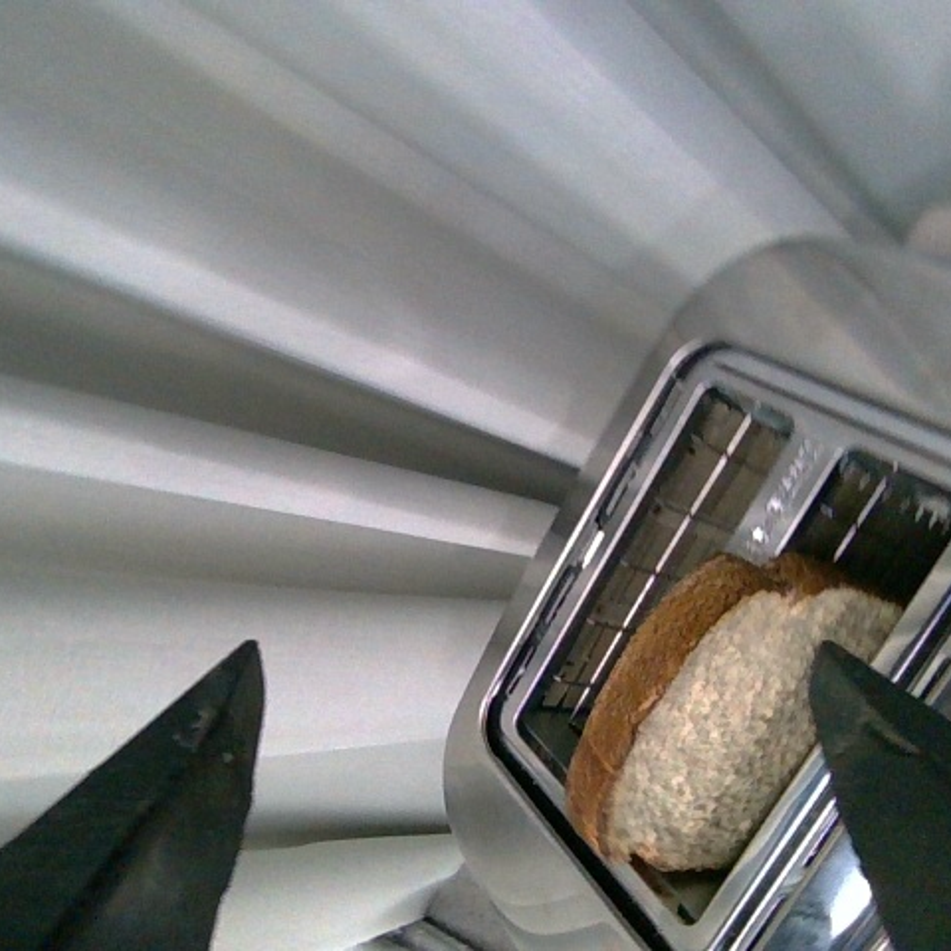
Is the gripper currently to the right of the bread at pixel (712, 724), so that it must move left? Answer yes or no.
no
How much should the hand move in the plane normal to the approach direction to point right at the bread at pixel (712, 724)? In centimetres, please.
right 6 cm / down 9 cm
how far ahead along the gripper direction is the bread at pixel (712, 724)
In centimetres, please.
7 cm
